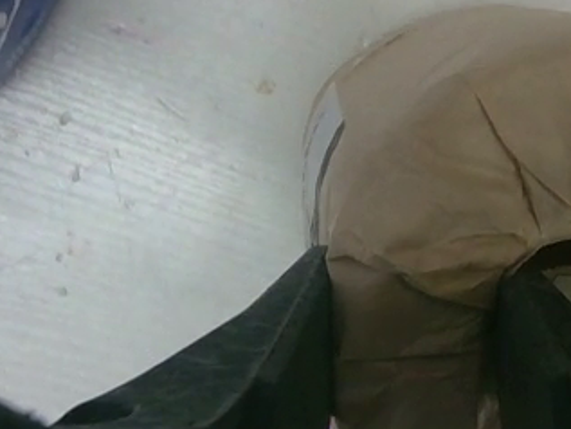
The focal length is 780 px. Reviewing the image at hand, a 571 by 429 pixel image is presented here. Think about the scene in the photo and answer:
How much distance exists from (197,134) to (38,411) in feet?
0.343

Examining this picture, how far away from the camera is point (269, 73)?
0.236 meters

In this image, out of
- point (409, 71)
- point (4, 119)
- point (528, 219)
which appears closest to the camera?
point (528, 219)

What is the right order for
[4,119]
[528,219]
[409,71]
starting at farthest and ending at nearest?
[4,119] > [409,71] > [528,219]

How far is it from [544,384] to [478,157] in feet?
0.155

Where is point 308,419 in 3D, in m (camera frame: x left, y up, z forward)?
(-0.004, -0.028, 0.112)

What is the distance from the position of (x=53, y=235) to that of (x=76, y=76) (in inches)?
1.94

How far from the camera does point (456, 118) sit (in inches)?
4.80

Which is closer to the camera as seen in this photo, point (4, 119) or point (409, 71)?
point (409, 71)

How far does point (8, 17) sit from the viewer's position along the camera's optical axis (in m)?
0.192

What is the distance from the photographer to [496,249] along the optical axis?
12.0cm

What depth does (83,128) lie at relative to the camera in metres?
0.242

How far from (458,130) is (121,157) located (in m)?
0.144

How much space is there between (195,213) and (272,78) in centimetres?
4.8

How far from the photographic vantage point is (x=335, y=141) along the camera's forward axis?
0.158 metres

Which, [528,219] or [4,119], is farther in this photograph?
[4,119]

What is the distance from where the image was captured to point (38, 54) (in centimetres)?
23.6

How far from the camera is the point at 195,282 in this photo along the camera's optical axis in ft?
0.843

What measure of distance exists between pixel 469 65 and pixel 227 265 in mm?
144

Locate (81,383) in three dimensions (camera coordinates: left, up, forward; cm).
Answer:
(6.3, -5.3, 26.8)

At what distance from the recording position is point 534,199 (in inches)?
4.64

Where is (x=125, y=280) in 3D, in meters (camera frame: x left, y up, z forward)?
(0.048, -0.020, 0.257)
